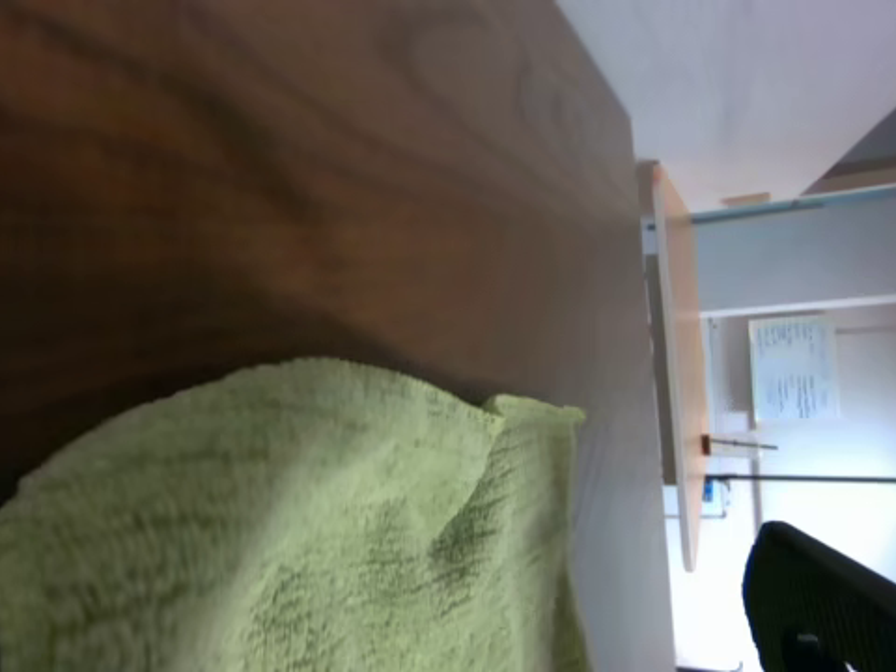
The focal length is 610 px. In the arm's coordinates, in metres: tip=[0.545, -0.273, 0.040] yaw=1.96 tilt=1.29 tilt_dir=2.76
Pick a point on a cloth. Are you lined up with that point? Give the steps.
Cloth: pixel (357, 549)
Where the gripper would land, going straight down: (211, 543)
Gap right in the image ≈ 0.038 m
Gap up in the image ≈ -0.002 m
Image right, in the arm's axes = (cos(yaw), sin(yaw)) = (cos(1.96), sin(1.96)) = (-0.379, 0.925)
Image up, in the arm's axes = (-sin(yaw), cos(yaw)) = (-0.925, -0.379)
Move = gap right × image right + gap up × image up = 0.038 × (-0.379, 0.925) + (-0.002) × (-0.925, -0.379) = (-0.013, 0.036) m
Target = tip + move = (0.545, -0.273) + (-0.013, 0.036) = (0.532, -0.237) m
Distance to move = √((-0.013)² + 0.036²) = 0.038 m
Lined up (within 0.02 m)? 0.038 ≥ 0.02, so no
